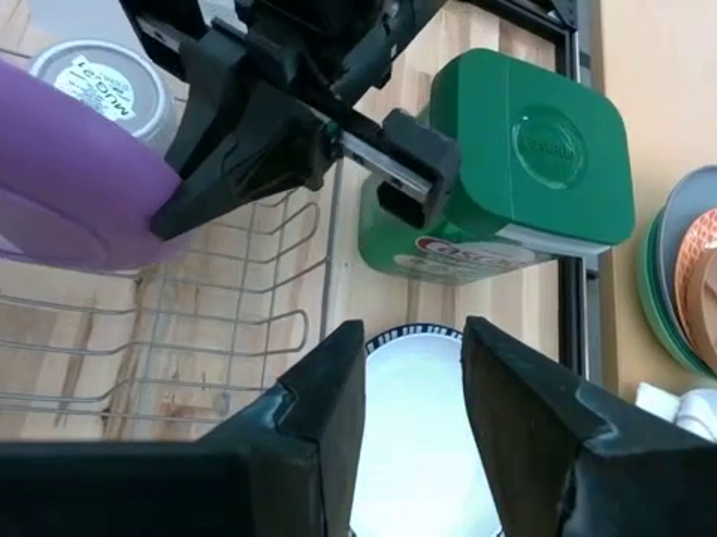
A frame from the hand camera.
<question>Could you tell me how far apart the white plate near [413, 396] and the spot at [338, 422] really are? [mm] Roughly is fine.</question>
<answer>410 millimetres</answer>
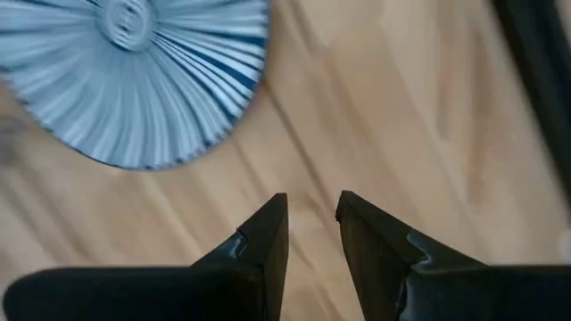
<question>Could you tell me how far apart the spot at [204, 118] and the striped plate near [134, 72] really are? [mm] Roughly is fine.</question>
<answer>66 millimetres</answer>
